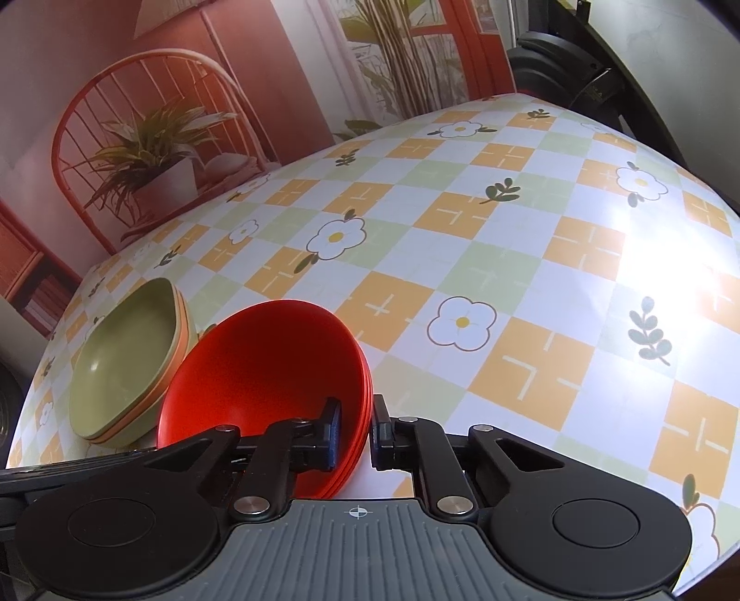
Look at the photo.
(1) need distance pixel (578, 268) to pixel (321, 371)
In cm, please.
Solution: 18.0 cm
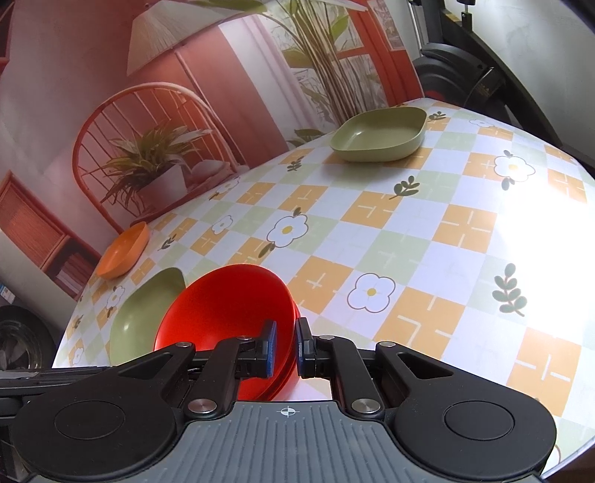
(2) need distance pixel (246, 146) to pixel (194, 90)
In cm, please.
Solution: 19.7 cm
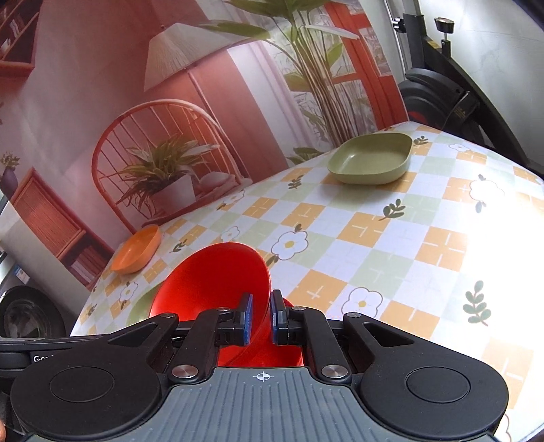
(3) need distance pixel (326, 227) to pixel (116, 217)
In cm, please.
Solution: 66.8 cm
